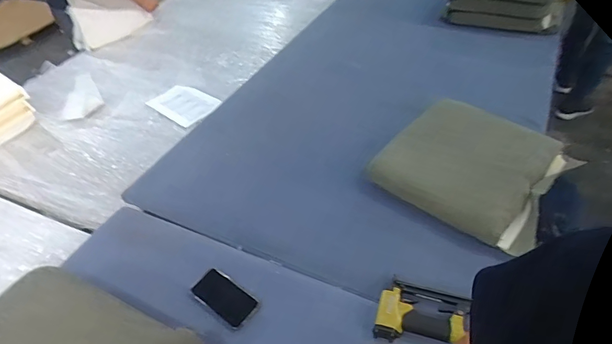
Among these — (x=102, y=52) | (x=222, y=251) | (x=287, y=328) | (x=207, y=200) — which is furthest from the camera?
(x=102, y=52)

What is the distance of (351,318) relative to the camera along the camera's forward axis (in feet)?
2.816

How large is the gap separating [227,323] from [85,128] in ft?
4.440

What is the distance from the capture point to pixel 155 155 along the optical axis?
5.155ft

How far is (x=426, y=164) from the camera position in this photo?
1.080m

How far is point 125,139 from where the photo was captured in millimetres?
1699

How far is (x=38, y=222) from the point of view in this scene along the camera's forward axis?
1373 mm

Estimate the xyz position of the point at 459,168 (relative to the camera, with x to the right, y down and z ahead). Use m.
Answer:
(0.413, -0.009, 1.075)

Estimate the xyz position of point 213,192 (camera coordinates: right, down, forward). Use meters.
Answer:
(-0.287, 0.064, 1.232)

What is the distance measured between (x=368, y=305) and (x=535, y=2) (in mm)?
1589

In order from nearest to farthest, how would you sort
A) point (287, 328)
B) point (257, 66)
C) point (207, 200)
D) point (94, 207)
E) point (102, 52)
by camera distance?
point (287, 328), point (207, 200), point (94, 207), point (257, 66), point (102, 52)

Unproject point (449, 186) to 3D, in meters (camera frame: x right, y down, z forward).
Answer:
(0.368, 0.038, 1.023)

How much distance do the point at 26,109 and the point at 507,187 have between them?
1.993m

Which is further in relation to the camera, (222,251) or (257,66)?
(257,66)

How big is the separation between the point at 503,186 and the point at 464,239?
0.644ft

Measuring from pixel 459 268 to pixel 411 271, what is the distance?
0.362 ft

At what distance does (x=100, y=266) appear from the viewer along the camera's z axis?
95.5cm

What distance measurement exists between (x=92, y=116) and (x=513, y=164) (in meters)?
1.774

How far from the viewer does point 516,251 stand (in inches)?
36.31

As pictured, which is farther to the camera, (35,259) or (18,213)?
(18,213)

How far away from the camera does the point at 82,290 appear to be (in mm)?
825

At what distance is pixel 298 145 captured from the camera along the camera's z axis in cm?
179.9
